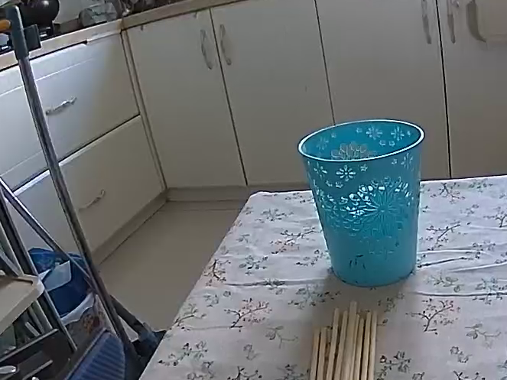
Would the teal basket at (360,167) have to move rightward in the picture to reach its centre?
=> No
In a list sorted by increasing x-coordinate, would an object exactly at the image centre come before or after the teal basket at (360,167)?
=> Before
